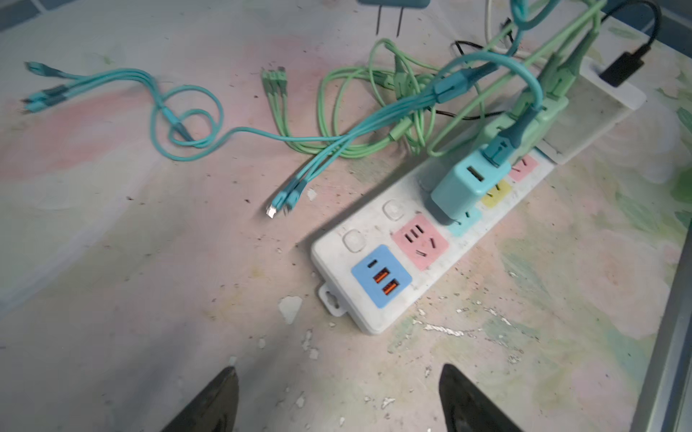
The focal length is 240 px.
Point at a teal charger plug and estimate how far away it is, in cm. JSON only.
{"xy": [474, 174], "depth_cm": 16.3}
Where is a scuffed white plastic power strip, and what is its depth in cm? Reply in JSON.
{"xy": [366, 231], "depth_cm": 18.8}
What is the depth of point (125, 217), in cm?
21.3
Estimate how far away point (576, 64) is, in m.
0.17
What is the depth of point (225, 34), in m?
0.30
